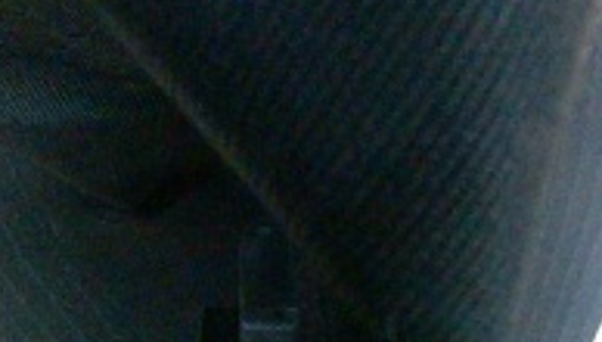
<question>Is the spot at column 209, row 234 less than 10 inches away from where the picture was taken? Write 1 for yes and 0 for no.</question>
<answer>1</answer>
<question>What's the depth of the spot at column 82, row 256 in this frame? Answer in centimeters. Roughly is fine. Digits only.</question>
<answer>16</answer>
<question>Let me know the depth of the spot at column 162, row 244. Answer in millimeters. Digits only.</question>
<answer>160</answer>
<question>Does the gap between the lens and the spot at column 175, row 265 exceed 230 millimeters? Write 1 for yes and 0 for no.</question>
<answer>0</answer>
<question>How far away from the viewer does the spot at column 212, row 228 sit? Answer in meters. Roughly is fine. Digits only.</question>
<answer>0.16</answer>
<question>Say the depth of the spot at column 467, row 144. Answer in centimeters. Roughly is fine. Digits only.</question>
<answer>6</answer>
